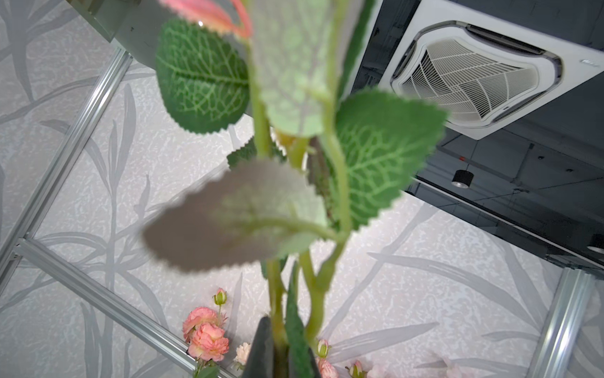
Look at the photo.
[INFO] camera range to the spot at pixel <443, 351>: 57.2 centimetres
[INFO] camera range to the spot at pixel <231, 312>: 57.7 centimetres
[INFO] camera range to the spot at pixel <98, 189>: 60.8 centimetres
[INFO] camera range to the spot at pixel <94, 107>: 61.6 centimetres
